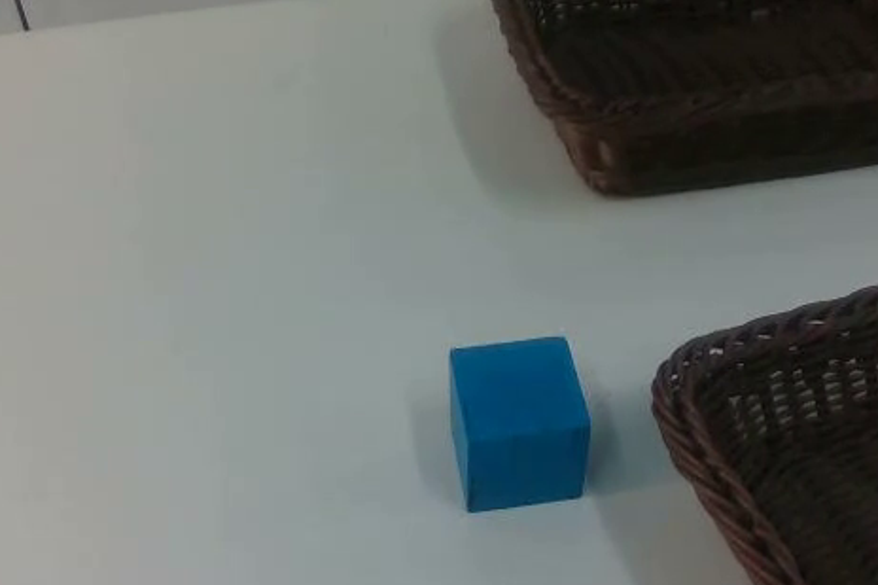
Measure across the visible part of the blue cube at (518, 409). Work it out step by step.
True span ~ 6.8 cm
Edges: (510, 341), (531, 505)
Span in the image = sqrt((531 - 510)**2 + (505 - 341)**2) = 165 px
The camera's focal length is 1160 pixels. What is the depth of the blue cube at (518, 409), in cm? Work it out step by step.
Distance = focal length * true span / span in the image = 1160 * 6.8 / 165 = 47.8 cm
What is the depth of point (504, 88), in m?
0.674
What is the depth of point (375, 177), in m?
0.623
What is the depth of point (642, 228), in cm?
59.4
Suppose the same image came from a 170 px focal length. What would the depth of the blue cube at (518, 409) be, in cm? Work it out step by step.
Distance = focal length * true span / span in the image = 170 * 6.8 / 165 = 7.0 cm
